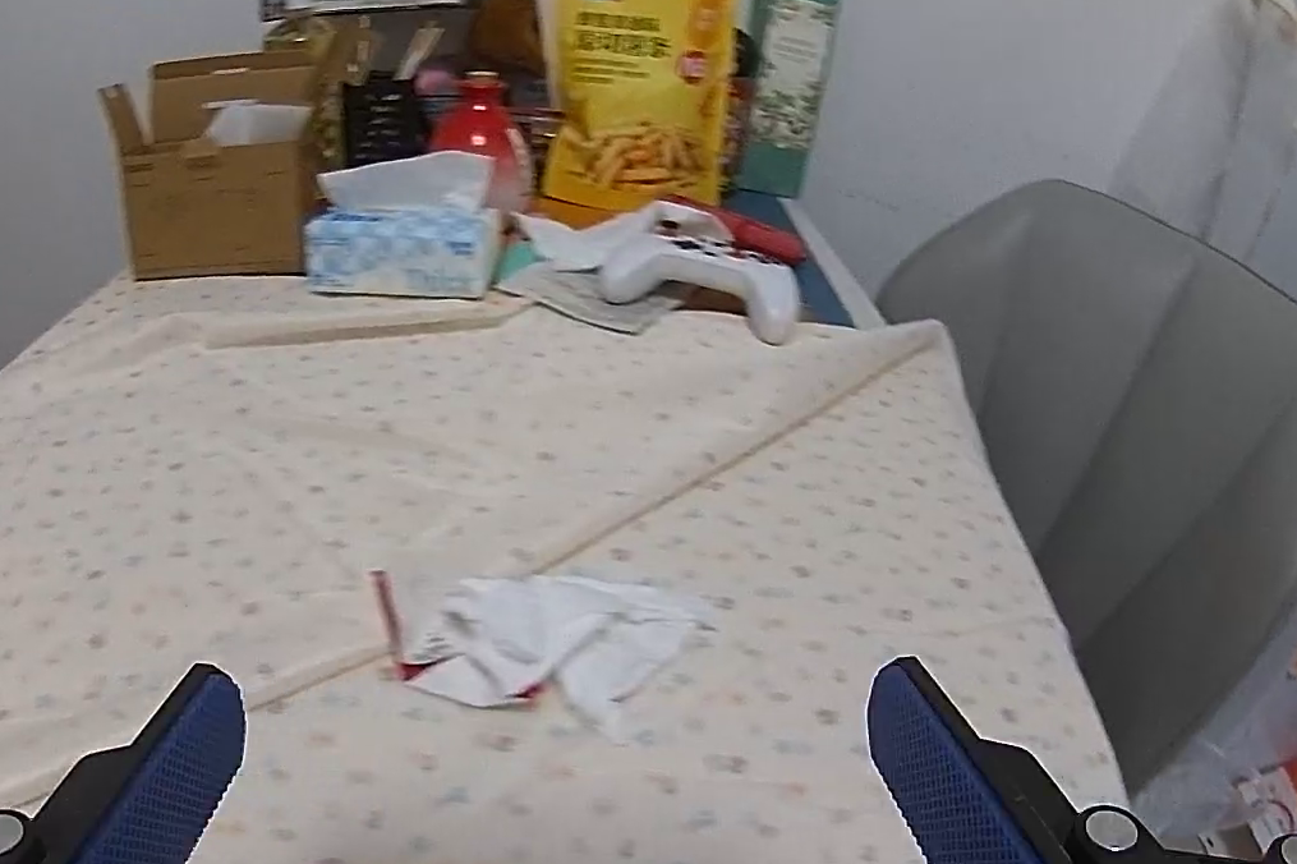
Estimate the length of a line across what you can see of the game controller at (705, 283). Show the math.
True size ≈ 15.4 cm
Endpoints: (605, 257), (799, 308)
Apparent size = √((799 − 605)² + (308 − 257)²) = 201 px
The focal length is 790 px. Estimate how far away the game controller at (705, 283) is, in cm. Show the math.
Distance = focal length × true size ÷ apparent size = 790 × 15.4 ÷ 201 = 60.5 cm
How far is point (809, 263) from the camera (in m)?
0.73
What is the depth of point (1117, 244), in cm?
56.0
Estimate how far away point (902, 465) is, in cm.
45.1
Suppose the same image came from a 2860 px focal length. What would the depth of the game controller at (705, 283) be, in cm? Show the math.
Distance = focal length × true size ÷ apparent size = 2860 × 15.4 ÷ 201 = 219.1 cm
